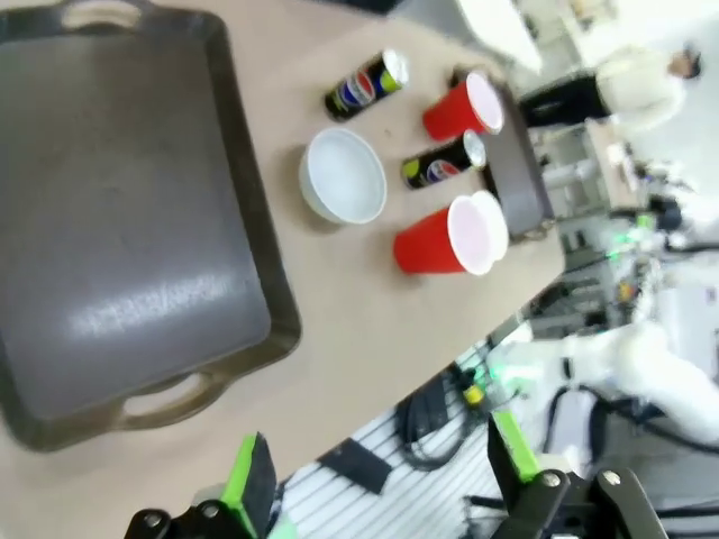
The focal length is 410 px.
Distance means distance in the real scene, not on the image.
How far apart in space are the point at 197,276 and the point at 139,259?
0.196 ft

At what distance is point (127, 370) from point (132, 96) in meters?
0.26

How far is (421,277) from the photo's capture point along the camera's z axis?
0.63 metres

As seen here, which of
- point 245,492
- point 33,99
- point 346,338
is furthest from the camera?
point 346,338

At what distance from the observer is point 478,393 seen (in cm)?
79.9

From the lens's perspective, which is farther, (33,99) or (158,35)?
(158,35)

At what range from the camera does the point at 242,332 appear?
0.39 m

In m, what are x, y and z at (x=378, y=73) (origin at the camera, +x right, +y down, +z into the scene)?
(0.034, -0.256, 0.466)

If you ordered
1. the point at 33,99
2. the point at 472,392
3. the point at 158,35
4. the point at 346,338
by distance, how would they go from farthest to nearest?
the point at 472,392
the point at 346,338
the point at 158,35
the point at 33,99

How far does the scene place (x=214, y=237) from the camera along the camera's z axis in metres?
0.39

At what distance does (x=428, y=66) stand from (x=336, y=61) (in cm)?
27.4

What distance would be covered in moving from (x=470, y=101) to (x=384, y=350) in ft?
1.33

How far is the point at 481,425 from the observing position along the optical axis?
0.87m

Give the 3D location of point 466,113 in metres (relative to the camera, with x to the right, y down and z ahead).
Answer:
(0.186, -0.263, 0.599)

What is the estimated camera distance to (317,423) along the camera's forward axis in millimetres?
446

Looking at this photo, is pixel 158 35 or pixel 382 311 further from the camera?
pixel 382 311

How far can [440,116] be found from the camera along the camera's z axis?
24.89 inches

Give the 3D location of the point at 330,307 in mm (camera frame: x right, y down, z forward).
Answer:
(-24, 35, 495)

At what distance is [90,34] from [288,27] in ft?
0.94

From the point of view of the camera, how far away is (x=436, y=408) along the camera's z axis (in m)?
0.73

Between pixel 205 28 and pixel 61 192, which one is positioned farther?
pixel 205 28

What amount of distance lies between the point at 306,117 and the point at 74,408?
0.42 metres

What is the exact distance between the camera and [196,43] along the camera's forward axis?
1.265 ft
